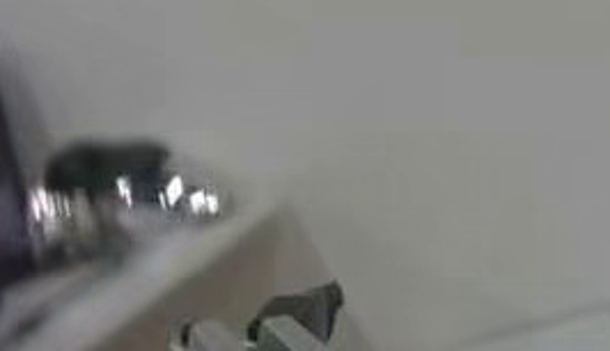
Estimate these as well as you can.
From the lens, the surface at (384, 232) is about 30.2 inches away.
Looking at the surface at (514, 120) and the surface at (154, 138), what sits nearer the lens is the surface at (514, 120).
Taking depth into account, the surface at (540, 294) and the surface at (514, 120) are 6.9 inches apart.
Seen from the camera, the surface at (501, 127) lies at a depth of 27.8 inches.
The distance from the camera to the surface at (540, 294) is 28.6 inches.
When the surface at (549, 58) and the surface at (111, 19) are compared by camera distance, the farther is the surface at (111, 19).
